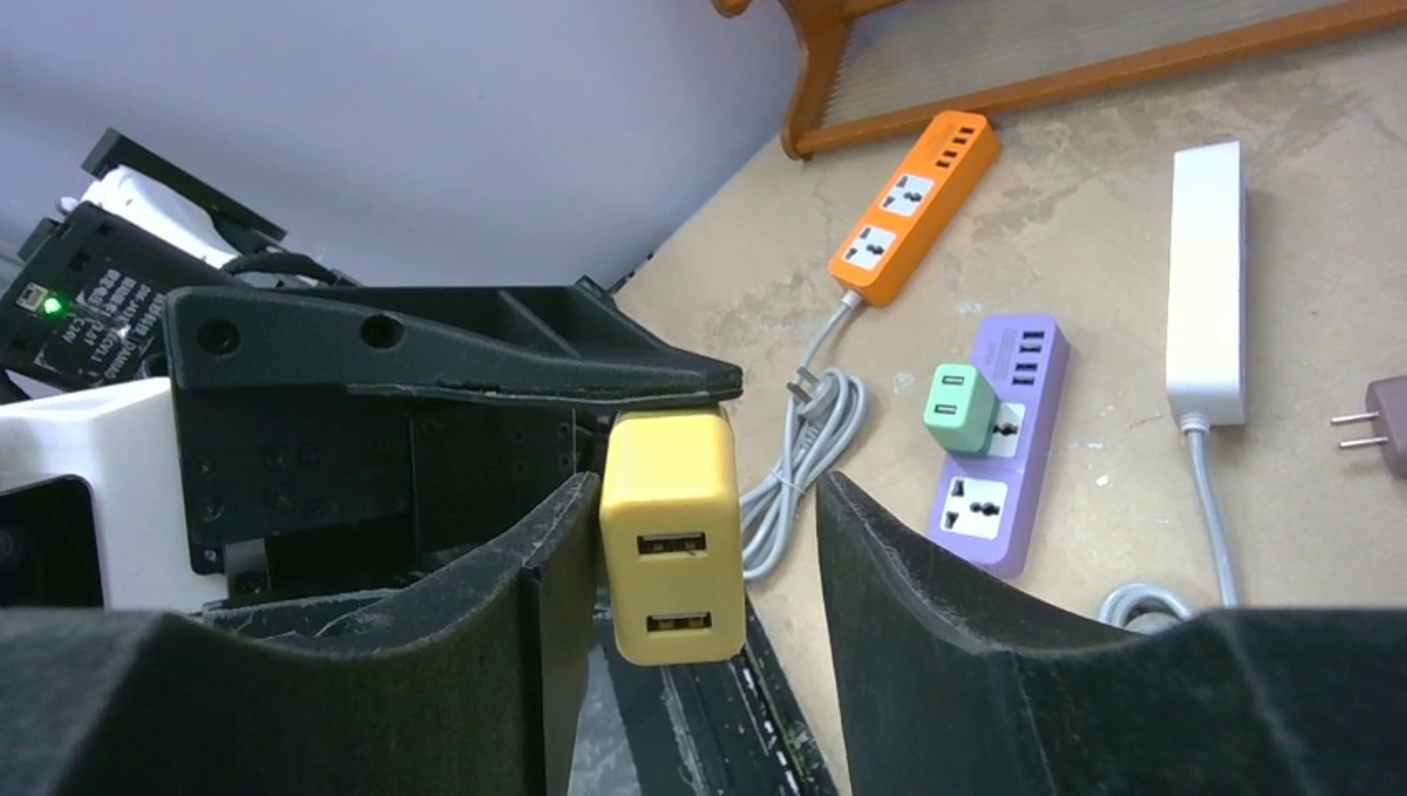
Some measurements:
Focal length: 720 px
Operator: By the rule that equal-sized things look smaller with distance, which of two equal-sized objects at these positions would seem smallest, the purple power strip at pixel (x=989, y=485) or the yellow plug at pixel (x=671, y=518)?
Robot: the purple power strip
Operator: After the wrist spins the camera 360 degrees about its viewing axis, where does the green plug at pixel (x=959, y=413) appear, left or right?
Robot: right
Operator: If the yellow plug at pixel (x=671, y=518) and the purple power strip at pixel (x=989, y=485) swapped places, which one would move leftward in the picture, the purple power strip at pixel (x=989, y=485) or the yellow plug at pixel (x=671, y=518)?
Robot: the purple power strip
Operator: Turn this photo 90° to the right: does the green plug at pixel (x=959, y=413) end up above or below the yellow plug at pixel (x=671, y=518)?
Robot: below
